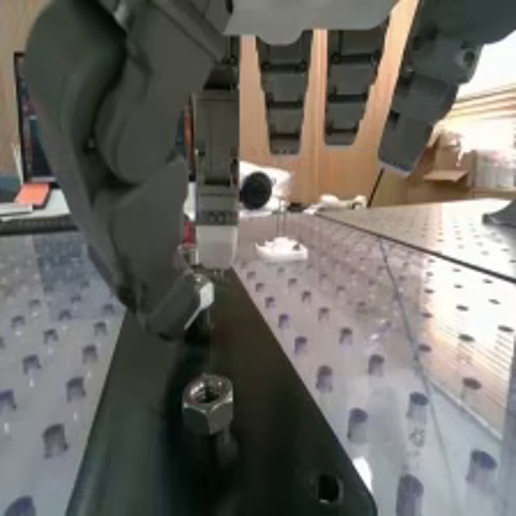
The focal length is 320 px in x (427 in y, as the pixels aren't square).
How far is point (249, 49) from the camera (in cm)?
255.3
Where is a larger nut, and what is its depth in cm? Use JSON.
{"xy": [206, 404], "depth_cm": 7.9}
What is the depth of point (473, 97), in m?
2.832
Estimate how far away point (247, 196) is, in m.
1.095
